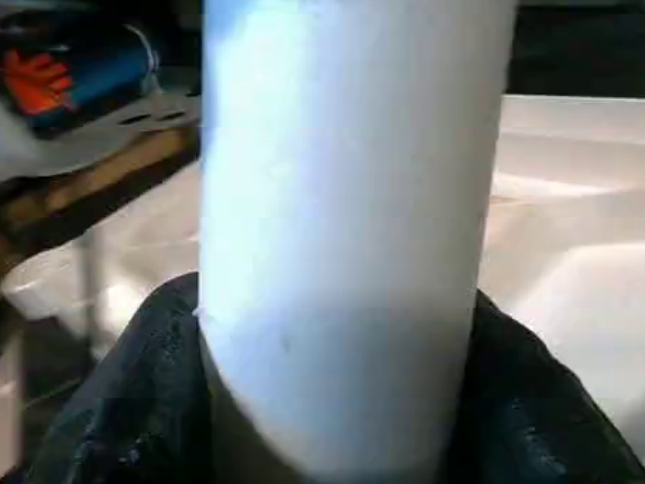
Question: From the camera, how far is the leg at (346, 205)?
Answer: approx. 6.9 centimetres

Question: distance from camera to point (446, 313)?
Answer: approx. 7.6 centimetres

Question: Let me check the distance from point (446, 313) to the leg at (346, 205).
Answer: approx. 2.1 centimetres

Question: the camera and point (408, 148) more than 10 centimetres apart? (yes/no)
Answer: no

